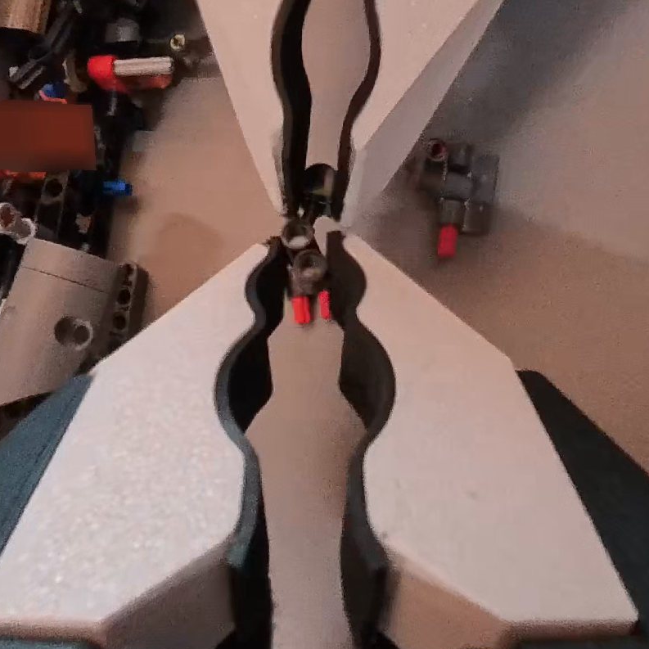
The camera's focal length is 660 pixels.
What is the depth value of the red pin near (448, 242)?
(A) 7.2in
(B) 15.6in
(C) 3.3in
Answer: (A)
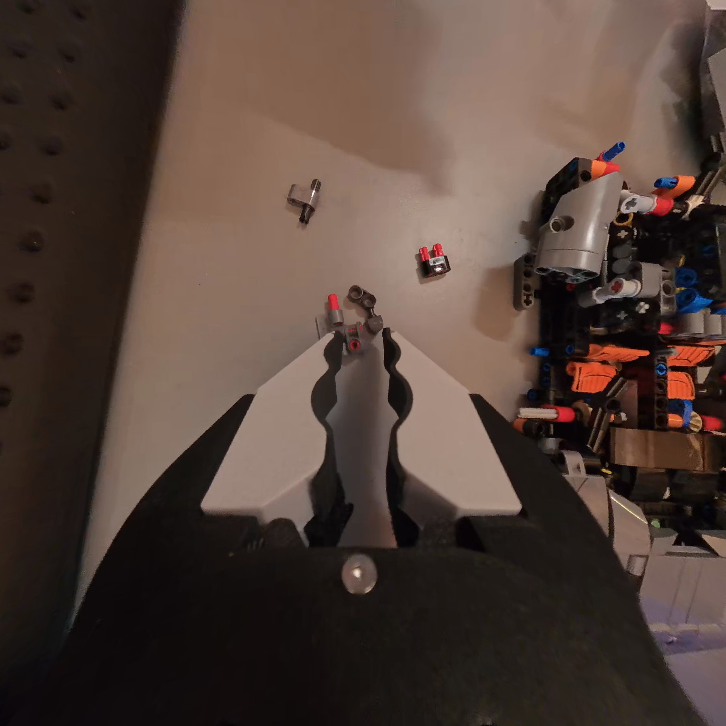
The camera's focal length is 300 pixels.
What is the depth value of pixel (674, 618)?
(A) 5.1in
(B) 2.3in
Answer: (A)
